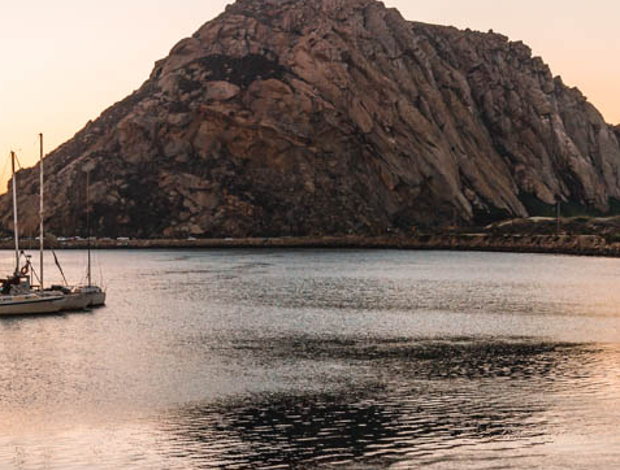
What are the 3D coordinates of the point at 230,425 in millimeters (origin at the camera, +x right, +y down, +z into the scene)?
(-2625, 6320, 31358)

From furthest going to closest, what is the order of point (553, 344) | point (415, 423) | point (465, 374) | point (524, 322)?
point (524, 322) > point (553, 344) > point (465, 374) > point (415, 423)

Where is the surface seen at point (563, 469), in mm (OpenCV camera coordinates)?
(6447, 5976, 23984)

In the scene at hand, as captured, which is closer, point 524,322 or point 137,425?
point 137,425

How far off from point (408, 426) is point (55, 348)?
3319 cm

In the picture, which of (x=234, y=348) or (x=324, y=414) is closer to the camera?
(x=324, y=414)

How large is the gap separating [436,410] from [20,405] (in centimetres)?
1619

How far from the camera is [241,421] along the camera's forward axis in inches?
1260

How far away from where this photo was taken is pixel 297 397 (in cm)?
3667

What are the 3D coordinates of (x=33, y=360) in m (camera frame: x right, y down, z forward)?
(-15.23, 6.93, 52.27)

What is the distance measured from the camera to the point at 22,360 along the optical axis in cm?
5237

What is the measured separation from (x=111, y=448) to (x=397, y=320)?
1774 inches

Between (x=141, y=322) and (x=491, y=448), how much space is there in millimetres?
50105

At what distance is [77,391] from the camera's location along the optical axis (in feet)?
133

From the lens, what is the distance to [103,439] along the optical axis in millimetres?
29540

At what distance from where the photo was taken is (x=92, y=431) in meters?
31.0

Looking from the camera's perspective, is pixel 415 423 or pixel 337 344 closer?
pixel 415 423

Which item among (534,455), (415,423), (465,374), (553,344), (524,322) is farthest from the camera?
(524,322)

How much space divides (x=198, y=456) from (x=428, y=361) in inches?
908

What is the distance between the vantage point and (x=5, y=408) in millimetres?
36340

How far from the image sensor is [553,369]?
44.1 meters

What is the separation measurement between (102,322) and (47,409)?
127ft

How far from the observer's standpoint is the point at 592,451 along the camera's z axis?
26316mm
